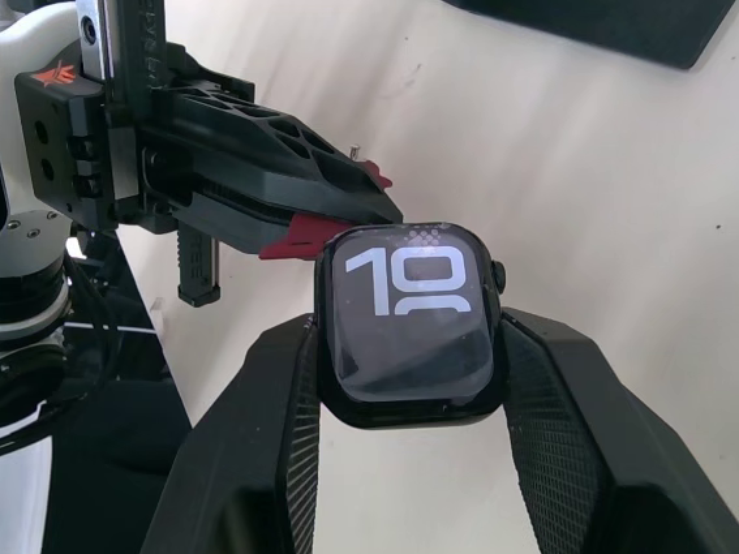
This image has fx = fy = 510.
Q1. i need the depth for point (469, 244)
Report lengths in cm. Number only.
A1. 10.1

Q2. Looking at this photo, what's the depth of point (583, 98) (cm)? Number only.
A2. 15.2

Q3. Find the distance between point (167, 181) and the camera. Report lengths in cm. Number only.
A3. 12.8

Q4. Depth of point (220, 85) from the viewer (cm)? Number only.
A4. 15.1

